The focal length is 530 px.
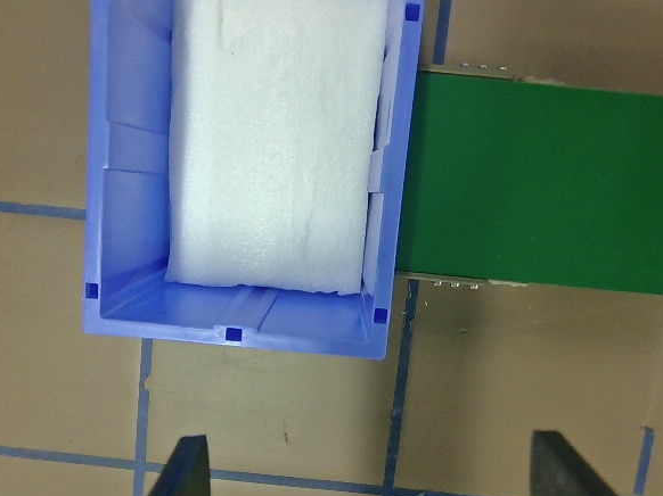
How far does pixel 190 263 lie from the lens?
0.44m

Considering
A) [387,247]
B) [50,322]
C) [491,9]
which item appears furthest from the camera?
[50,322]

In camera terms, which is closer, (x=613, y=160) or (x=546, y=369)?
(x=613, y=160)

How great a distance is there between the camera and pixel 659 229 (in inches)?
15.79

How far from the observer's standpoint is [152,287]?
0.42m

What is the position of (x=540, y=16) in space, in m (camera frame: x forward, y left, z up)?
(0.453, -0.177, 0.197)

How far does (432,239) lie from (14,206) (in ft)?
1.21

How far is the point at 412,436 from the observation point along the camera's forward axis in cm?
49.5

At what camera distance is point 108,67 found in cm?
32.9

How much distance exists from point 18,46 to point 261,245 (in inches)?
10.76

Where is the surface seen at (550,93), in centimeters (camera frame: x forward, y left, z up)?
(39.1, -16.1, 11.3)

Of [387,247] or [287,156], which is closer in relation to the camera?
[387,247]

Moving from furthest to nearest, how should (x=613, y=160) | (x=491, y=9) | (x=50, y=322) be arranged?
1. (x=50, y=322)
2. (x=491, y=9)
3. (x=613, y=160)

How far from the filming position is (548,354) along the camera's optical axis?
487mm

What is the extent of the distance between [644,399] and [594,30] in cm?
33.7

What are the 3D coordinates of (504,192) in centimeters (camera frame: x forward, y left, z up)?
(39.9, -12.9, 4.1)

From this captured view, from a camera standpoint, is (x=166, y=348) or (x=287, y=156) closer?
(x=287, y=156)

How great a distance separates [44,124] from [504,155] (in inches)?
15.26

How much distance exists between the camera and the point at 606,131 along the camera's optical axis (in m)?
0.39

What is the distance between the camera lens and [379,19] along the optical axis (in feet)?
1.39

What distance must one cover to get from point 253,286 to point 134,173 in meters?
0.14

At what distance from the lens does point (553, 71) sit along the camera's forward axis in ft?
1.50

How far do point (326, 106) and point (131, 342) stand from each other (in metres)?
0.28
